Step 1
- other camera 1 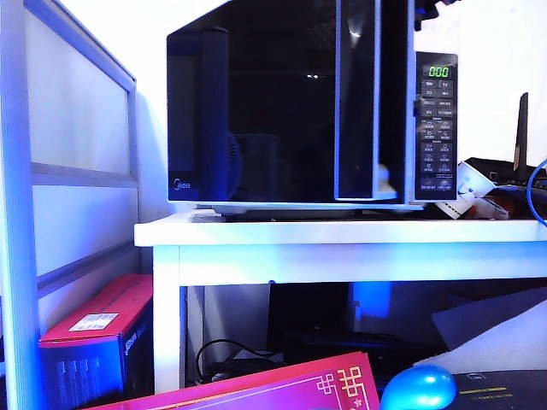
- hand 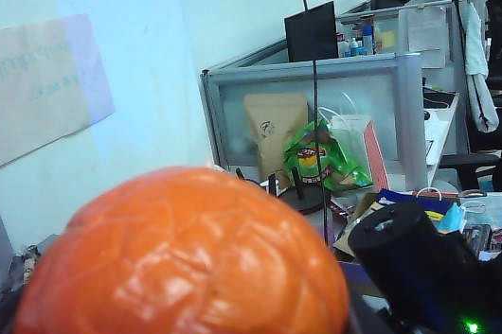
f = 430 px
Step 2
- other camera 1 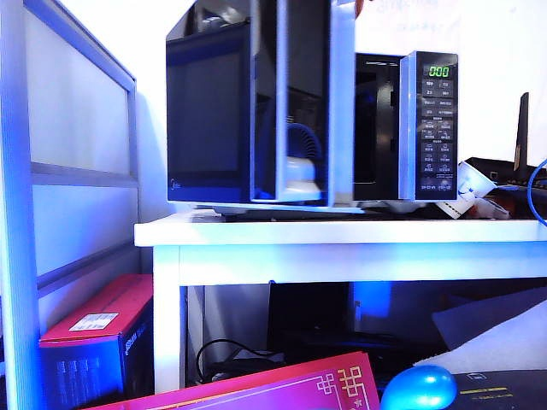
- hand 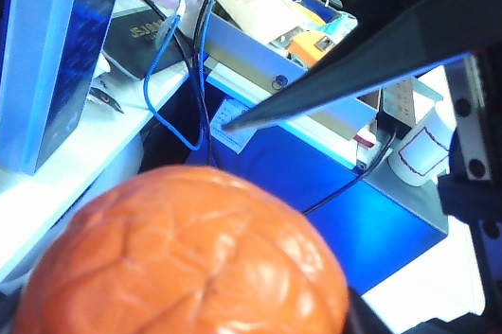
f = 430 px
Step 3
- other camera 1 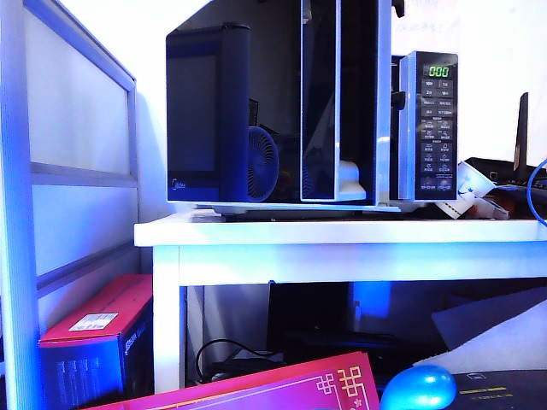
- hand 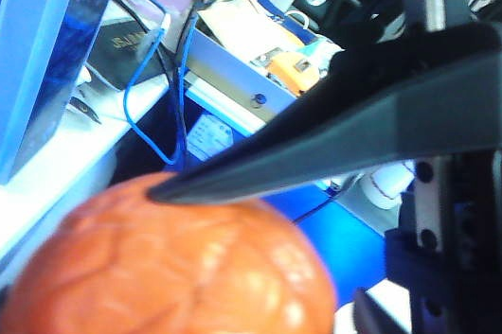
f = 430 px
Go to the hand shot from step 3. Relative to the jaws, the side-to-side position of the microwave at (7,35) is 13 centimetres to the left.
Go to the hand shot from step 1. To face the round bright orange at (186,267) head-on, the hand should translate 0 centimetres to the right and 2 centimetres up.
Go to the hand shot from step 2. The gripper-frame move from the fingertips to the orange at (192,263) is 0 centimetres to the right, 2 centimetres up and 1 centimetre back.
